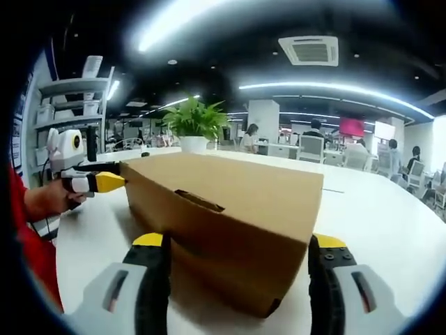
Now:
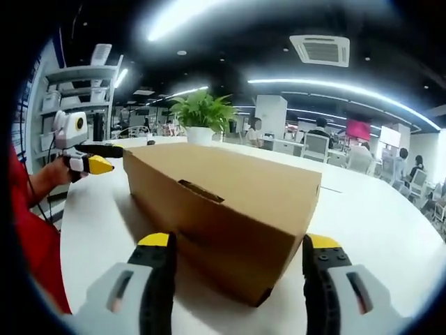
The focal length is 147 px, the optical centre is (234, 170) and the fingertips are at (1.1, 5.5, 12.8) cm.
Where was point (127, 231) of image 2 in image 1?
[126, 242]
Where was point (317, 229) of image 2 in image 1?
[321, 229]
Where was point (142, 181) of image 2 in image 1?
[139, 192]
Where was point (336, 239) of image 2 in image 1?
[341, 238]
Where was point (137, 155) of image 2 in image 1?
[133, 167]
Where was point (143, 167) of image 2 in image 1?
[140, 178]
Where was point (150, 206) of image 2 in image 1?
[148, 217]
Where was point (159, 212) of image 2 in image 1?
[157, 223]
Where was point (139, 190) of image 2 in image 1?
[136, 201]
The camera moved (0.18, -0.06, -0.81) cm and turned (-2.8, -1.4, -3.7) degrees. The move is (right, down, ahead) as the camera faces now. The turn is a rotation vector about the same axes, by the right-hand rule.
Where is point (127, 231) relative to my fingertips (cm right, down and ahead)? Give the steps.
Match in image 1: (126, 242)
Lens distortion: too large to triangulate
Estimated depth ≈ 14.9 cm
Right of the camera ≈ -14.6 cm
Down from the camera ≈ 8.4 cm
Offset = (right, down, depth) - fingertips = (-14.6, 8.4, 14.9) - (1.1, 5.5, 12.8) = (-15.7, 2.9, 2.1) cm
If I closed now, would that point be between the fingertips? no
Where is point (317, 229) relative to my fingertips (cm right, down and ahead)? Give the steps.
Match in image 1: (321, 229)
Lens distortion: too large to triangulate
Estimated depth ≈ 20.0 cm
Right of the camera ≈ 13.7 cm
Down from the camera ≈ 9.8 cm
Offset = (right, down, depth) - fingertips = (13.7, 9.8, 20.0) - (1.1, 5.5, 12.8) = (12.6, 4.3, 7.2) cm
If I closed now, would that point be between the fingertips? no
